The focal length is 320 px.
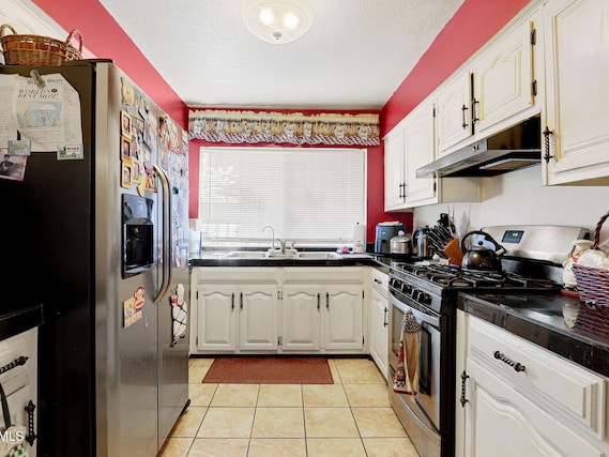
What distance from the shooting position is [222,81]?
9.51ft

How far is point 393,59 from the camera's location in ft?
8.47

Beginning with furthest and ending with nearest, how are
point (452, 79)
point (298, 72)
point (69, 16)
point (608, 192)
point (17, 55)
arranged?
point (298, 72) > point (452, 79) > point (69, 16) > point (608, 192) > point (17, 55)

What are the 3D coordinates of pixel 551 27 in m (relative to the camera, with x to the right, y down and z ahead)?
(0.95, -0.77, 1.28)

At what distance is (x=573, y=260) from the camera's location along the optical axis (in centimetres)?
134

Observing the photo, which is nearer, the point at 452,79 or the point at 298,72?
the point at 452,79

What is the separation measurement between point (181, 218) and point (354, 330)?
5.96 feet

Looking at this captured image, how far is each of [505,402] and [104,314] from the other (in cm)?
141

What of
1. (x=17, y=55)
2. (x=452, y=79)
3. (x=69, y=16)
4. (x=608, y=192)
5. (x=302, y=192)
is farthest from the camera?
(x=302, y=192)

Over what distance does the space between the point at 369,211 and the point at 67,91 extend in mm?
2952

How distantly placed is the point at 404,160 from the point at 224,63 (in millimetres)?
1709

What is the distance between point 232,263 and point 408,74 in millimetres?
2219

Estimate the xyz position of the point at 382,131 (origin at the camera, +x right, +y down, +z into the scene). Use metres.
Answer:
(0.83, -1.05, 3.52)

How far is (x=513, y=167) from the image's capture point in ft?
6.24

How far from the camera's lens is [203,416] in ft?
6.55

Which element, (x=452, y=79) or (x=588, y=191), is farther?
(x=452, y=79)

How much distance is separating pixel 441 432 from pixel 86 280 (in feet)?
5.11

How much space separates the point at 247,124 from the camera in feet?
11.2

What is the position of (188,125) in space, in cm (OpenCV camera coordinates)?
(-125, -111, 343)

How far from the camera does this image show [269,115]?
3426mm

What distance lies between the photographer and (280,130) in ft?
11.3

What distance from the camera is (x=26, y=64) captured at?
112 cm

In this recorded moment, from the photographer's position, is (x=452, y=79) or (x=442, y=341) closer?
(x=442, y=341)
